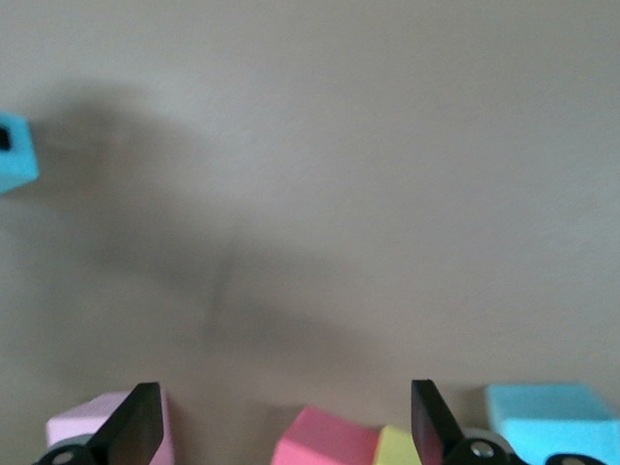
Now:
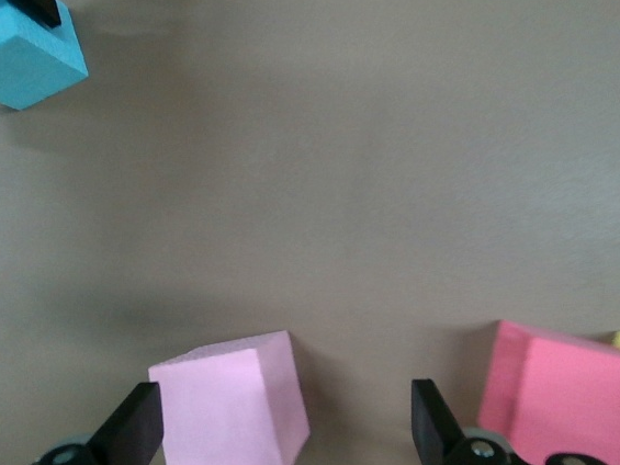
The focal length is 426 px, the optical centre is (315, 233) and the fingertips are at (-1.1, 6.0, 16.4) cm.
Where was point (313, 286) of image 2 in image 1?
[184, 359]
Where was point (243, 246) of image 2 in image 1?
[139, 322]
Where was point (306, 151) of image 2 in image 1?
[185, 258]
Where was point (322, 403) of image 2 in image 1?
[184, 444]
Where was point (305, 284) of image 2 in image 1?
[179, 356]
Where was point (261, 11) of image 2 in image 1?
[162, 143]
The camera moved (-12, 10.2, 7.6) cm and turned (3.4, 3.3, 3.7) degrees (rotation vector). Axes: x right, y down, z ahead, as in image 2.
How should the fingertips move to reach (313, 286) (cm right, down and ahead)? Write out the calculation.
In image 1: (184, 359)
Lens distortion: small
Without the rotation = (184, 359) rotated by (-3.4, -3.3, -3.7) degrees = (163, 399)
Shift in x = 163 - 313 = -150 px
Pixels from centre = 163 - 315 = -152 px
Depth = (focal length × move right - pixels from centre × move ahead) / shift = (426 × (-12) - (-152) × 7.6) / (-150) = (-5112 - (-1155.2)) / (-150) = -3956.8 / (-150) = 26.4 cm
Right of the camera = (x - centre x) × depth / focal length = (313 - 315) × 26.4 / 426 = -0.1 cm
Down from the camera = (y - centre y) × depth / focal length = (286 - 233) × 26.4 / 426 = 3.3 cm
Offset = (right, down, depth) - fingertips = (-0.1, 3.3, 26.4) - (-1.1, 6.0, 16.4) = (1.0, -2.7, 10.0) cm
If I closed now, would that point be between the fingertips? no
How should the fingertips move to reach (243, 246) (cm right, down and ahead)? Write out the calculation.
In image 1: (139, 322)
Lens distortion: small
Without the rotation = (139, 322) rotated by (-3.4, -3.3, -3.7) degrees = (114, 364)
Shift in x = 114 - 243 = -129 px
Pixels from centre = 114 - 315 = -201 px
Depth = (focal length × move right - pixels from centre × move ahead) / shift = (426 × (-12) - (-201) × 7.6) / (-129) = (-5112 - (-1527.6)) / (-129) = -3584.4 / (-129) = 27.8 cm
Right of the camera = (x - centre x) × depth / focal length = (243 - 315) × 27.8 / 426 = -4.7 cm
Down from the camera = (y - centre y) × depth / focal length = (246 - 233) × 27.8 / 426 = 0.8 cm
Offset = (right, down, depth) - fingertips = (-4.7, 0.8, 27.8) - (-1.1, 6.0, 16.4) = (-3.6, -5.2, 11.4) cm
If I closed now, would that point be between the fingertips? no
